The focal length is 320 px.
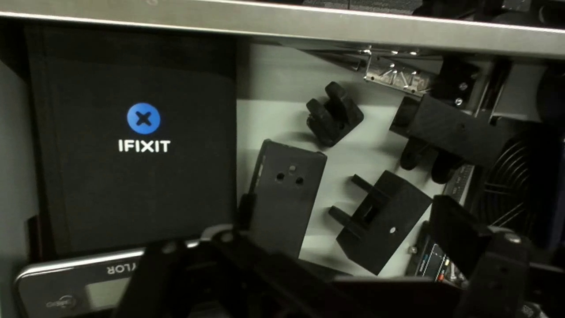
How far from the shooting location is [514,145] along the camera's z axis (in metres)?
0.287

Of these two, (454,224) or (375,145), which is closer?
(454,224)

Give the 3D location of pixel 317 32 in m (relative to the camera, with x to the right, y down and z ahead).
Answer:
(0.020, -0.075, 0.190)

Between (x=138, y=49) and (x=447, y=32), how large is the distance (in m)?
0.196

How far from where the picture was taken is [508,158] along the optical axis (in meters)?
0.289

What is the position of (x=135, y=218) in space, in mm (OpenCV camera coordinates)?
(-110, 42, 240)

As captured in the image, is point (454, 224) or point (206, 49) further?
point (206, 49)

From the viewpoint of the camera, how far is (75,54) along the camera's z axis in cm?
20.4

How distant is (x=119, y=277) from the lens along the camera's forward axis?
22.9 cm

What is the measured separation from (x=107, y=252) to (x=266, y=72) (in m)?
0.176

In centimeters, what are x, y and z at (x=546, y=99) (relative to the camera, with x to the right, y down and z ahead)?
(22.1, -5.2, 27.3)

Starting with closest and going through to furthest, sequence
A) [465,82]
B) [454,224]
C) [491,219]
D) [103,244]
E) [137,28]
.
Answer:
[454,224], [137,28], [103,244], [465,82], [491,219]

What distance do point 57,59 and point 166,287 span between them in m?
0.186

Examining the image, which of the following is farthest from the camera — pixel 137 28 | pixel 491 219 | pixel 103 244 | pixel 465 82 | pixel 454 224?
pixel 491 219

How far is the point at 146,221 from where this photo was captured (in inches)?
9.53

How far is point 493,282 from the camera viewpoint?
0.086 m

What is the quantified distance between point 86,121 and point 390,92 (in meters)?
0.231

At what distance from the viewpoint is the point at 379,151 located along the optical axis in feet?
0.920

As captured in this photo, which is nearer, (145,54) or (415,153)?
(145,54)

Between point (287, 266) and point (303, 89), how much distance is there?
0.191m

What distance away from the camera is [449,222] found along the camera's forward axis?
143mm

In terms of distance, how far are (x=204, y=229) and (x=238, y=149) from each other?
6.8 cm

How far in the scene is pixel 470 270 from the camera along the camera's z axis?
5.07 inches
